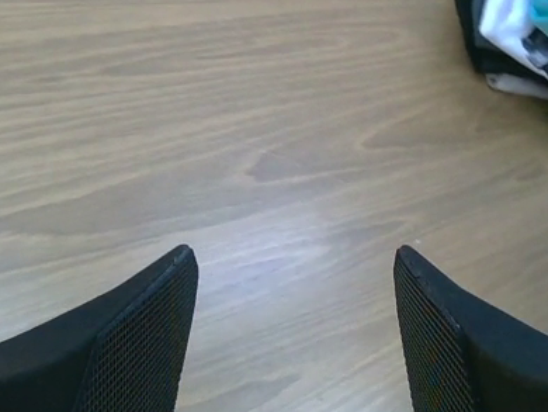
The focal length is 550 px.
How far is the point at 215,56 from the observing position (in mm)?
430

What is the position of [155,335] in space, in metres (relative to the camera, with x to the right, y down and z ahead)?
(-0.024, 0.026, 0.113)

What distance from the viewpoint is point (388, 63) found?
495 mm

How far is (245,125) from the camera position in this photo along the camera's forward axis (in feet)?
1.393

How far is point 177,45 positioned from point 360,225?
7.85 inches

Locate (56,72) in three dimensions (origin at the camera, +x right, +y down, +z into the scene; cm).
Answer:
(-14.7, -9.1, 38.2)

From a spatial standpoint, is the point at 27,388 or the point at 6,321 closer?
the point at 27,388

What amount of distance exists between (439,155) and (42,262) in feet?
1.097

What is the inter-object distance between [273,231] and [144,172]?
0.102 meters

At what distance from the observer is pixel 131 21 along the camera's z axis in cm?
41.1

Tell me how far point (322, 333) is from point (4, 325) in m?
0.208

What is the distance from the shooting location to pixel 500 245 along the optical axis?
493mm

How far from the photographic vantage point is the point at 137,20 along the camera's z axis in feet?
1.355

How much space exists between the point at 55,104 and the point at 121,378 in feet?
1.054

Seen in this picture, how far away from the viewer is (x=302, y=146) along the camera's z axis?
1.443 ft

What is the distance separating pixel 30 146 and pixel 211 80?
137 mm

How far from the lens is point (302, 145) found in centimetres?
44.0

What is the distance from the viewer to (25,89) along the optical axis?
372 mm

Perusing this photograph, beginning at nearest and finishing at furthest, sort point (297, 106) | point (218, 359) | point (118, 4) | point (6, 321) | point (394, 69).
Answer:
1. point (6, 321)
2. point (218, 359)
3. point (118, 4)
4. point (297, 106)
5. point (394, 69)

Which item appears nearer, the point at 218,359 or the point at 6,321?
the point at 6,321

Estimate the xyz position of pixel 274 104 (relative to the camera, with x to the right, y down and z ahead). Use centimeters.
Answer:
(0.1, -8.1, 43.9)

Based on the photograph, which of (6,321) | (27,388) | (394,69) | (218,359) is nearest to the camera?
(27,388)

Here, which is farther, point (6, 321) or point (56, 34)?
point (56, 34)
